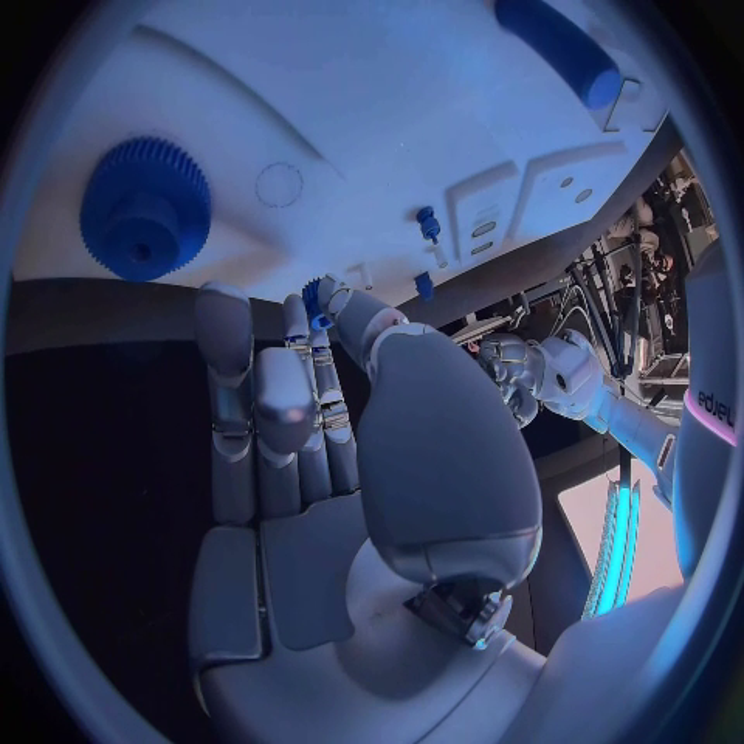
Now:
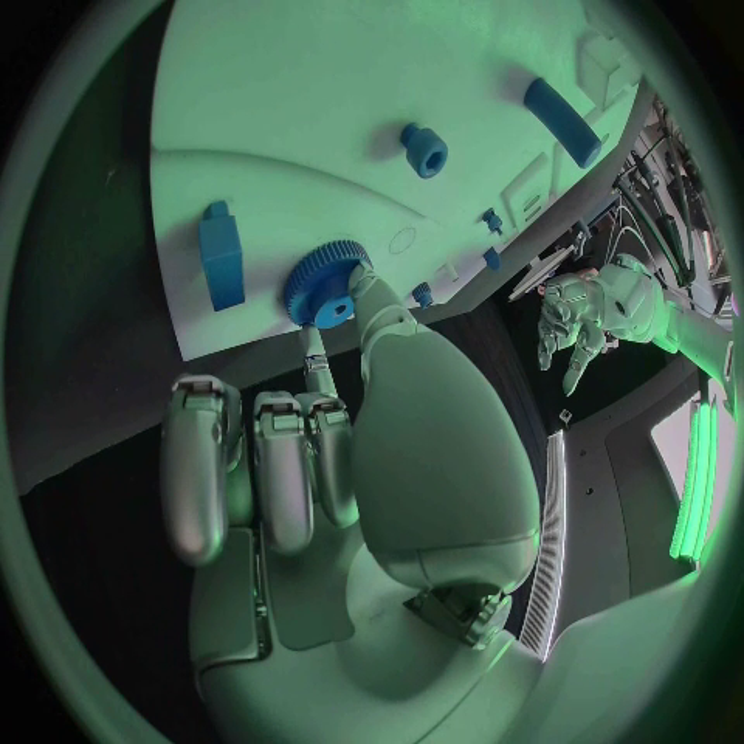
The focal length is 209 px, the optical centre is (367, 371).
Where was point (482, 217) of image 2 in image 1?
[417, 215]
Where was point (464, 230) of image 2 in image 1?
[390, 222]
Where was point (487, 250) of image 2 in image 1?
[420, 273]
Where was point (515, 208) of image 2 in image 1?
[461, 224]
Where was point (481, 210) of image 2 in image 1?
[416, 202]
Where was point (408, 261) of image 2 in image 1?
[298, 231]
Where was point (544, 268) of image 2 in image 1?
[478, 329]
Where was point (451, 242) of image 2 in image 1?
[368, 232]
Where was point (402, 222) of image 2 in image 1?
[277, 150]
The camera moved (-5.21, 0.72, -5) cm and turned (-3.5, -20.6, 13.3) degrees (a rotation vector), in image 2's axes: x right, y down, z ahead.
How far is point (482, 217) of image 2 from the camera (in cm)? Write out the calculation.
Match in image 1: (417, 215)
Lens distortion: too large to triangulate
Depth by eye ~ 16.0 cm
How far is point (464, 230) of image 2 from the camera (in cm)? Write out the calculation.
Match in image 1: (390, 222)
Lens distortion: too large to triangulate
Depth by eye ~ 16.7 cm
